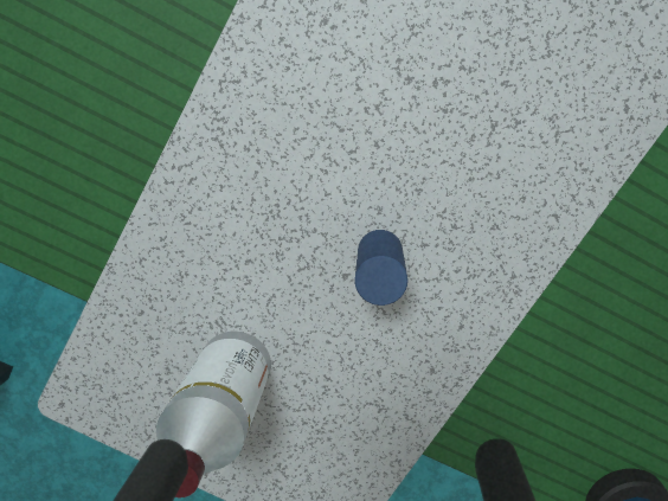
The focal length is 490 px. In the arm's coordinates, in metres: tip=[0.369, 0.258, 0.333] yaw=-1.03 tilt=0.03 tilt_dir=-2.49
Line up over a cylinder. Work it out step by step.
Cylinder: at (380, 268)
Where the gripper would land: (363, 181)
Gap right in the picture ≈ 0.014 m
Gap up in the picture ≈ -0.056 m
Picture right, in the arm's axes = (cos(yaw), sin(yaw)) = (cos(-1.03), sin(-1.03)) = (0.515, -0.857)
Picture up, in the arm's axes = (-sin(yaw), cos(yaw)) = (0.857, 0.515)
Move = gap right × picture right + gap up × picture up = 0.014 × (0.515, -0.857) + (-0.056) × (0.857, 0.515) = (-0.041, -0.041) m
Goal = tip + move = (0.369, 0.258) + (-0.041, -0.041) = (0.328, 0.217) m
Distance to move = √((-0.041)² + (-0.041)²) = 0.058 m
Lined up before the move (within 0.02 m)? 0.058 ≥ 0.02, so no
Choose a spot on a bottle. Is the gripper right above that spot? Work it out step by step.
Bottle: at (216, 404)
Where the gripper would land: (363, 181)
Gap right in the picture ≈ -0.115 m
Gap up in the picture ≈ -0.156 m
Picture right, in the arm's axes = (cos(yaw), sin(yaw)) = (cos(-1.03), sin(-1.03)) = (0.515, -0.857)
Picture up, in the arm's axes = (-sin(yaw), cos(yaw)) = (0.857, 0.515)
Move = gap right × picture right + gap up × picture up = -0.115 × (0.515, -0.857) + (-0.156) × (0.857, 0.515) = (-0.193, 0.018) m
Goal = tip + move = (0.369, 0.258) + (-0.193, 0.018) = (0.176, 0.276) m
Distance to move = √((-0.193)² + 0.018²) = 0.194 m
Lined up (within 0.02 m)? 0.194 ≥ 0.02, so no
